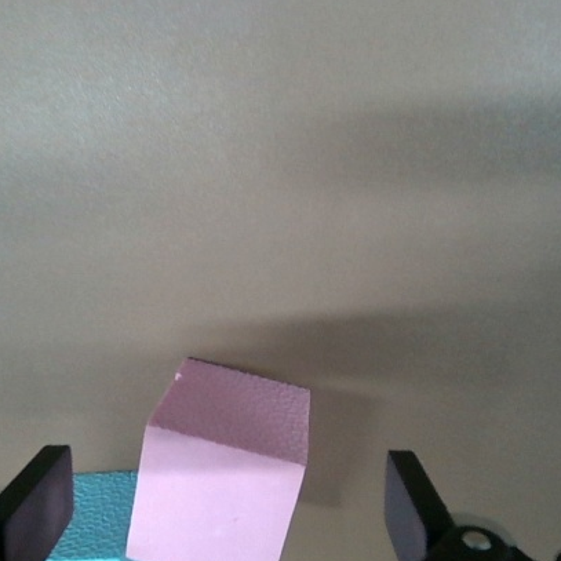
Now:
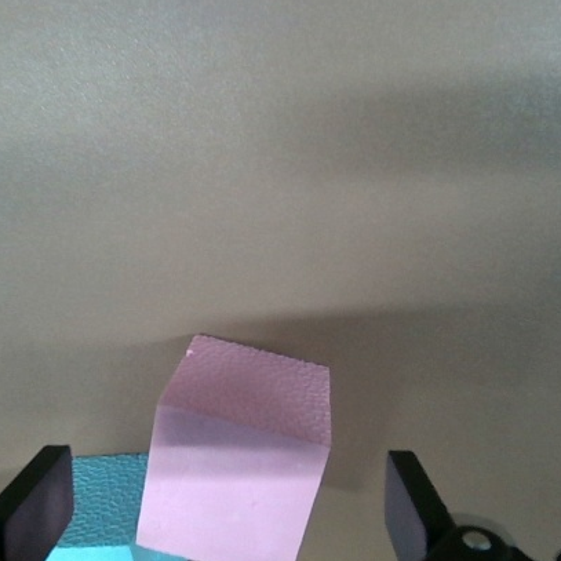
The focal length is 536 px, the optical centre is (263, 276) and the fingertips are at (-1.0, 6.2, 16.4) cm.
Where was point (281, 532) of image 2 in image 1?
[262, 546]
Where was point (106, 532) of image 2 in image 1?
[98, 546]
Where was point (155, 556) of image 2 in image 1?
out of view
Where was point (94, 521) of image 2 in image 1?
[87, 536]
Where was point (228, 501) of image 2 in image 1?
[211, 516]
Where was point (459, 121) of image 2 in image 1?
[459, 139]
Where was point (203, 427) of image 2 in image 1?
[188, 447]
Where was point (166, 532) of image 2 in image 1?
[153, 546]
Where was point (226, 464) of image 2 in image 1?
[209, 482]
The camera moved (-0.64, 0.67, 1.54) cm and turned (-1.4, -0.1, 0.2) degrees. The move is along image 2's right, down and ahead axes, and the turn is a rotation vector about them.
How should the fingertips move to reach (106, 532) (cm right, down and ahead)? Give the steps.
Same point in image 1: (98, 546)
Lens distortion: small
Corrected for the turn = (98, 546) rotated by (1.4, 0.1, -0.2) degrees = (102, 530)
Disparity in x = 102 - 106 = -4 px, too small to triangulate
Depth: about 20.7 cm
Right of the camera = (x - centre x) * depth / focal length = (106 - 263) * 20.7 / 536 = -6.1 cm
Down from the camera = (y - centre y) * depth / focal length = (532 - 276) * 20.7 / 536 = 9.9 cm
From the fingertips = (right, down, depth) - fingertips = (-6.1, 9.9, 20.7) - (-1.0, 6.2, 16.4) = (-5.1, 3.7, 4.3) cm
Is that point where the fingertips would close? no
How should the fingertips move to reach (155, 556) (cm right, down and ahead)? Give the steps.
Same point in image 1: out of view, so can't triangulate
Depth: about 22.5 cm
Right of the camera: about -4.6 cm
Down from the camera: about 11.9 cm
From the fingertips = (right, down, depth) - fingertips = (-4.6, 11.9, 22.5) - (-1.0, 6.2, 16.4) = (-3.6, 5.7, 6.1) cm
Is that point where the fingertips would close? no
